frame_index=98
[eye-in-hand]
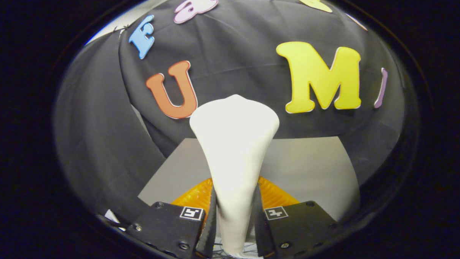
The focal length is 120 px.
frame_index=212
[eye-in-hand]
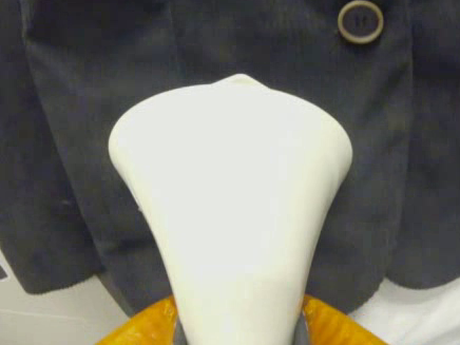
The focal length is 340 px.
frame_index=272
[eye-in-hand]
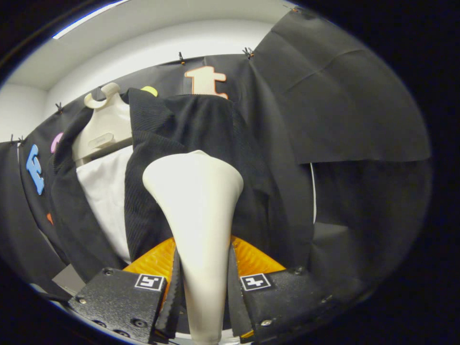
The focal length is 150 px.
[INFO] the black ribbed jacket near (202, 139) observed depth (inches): 6.9
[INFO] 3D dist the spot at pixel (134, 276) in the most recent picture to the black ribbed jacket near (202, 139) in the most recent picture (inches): 6.6
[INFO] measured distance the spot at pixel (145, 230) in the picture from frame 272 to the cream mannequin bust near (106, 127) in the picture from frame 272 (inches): 7.1
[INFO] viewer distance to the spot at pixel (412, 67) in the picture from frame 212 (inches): 6.2
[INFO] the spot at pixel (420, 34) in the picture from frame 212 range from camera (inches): 5.8
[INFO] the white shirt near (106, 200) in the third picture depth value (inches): 5.8
